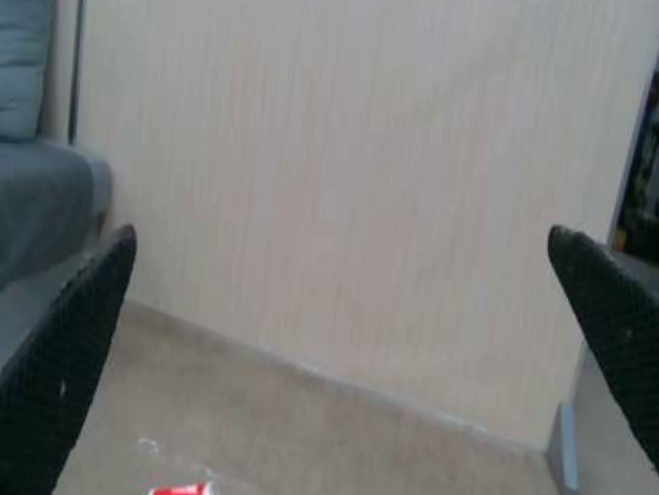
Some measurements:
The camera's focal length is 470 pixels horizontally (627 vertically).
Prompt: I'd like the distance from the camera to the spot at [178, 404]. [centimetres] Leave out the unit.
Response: 96.3

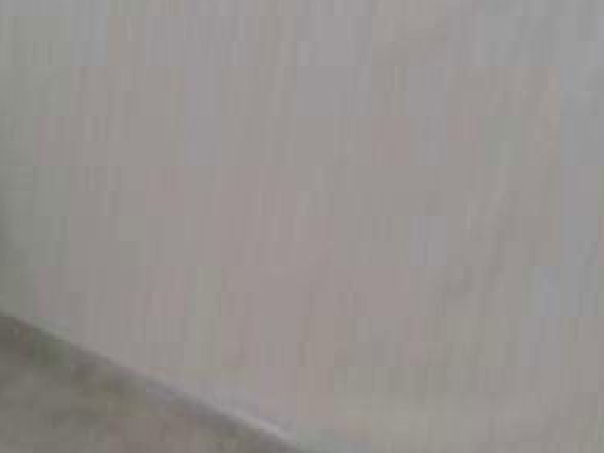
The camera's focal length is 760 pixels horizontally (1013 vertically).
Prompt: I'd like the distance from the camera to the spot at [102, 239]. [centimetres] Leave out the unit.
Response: 122.9

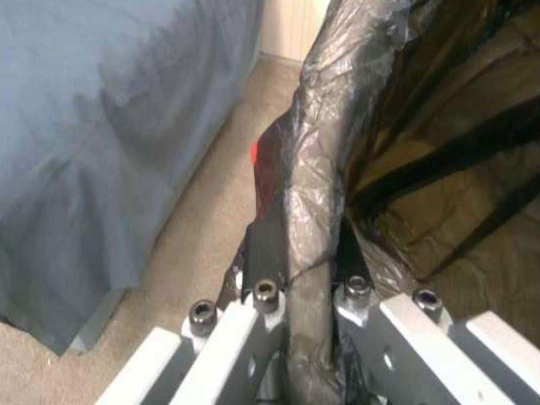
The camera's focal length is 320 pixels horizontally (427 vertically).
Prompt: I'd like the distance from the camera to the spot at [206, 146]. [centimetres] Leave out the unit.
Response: 53.3

